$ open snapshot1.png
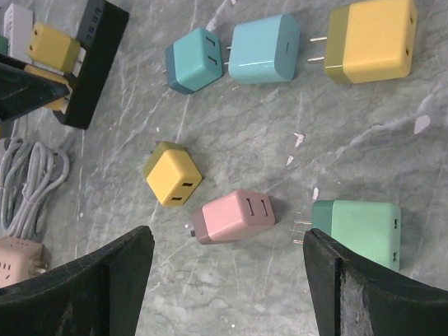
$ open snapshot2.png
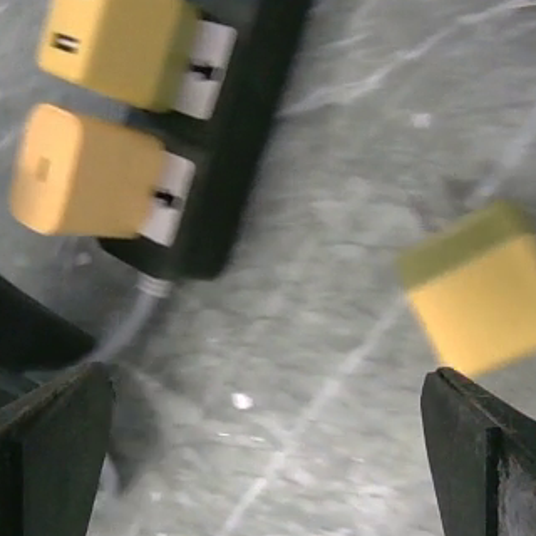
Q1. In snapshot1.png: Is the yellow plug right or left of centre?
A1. Right

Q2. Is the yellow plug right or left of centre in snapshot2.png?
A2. Left

